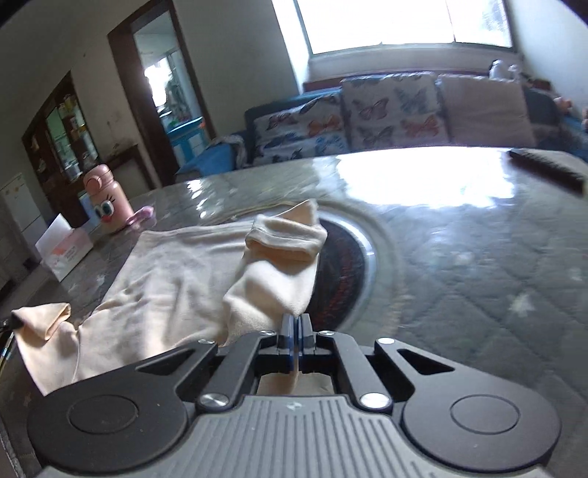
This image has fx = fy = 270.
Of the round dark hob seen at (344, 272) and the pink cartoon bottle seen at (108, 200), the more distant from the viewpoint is the pink cartoon bottle.
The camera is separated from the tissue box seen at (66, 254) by 42.9 cm.
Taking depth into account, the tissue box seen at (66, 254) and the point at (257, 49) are 189.7 cm apart.
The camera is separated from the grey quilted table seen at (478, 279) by 19.7 cm.
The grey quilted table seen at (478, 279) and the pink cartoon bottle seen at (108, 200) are 64.6 cm apart.
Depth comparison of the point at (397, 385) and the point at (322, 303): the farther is the point at (322, 303).
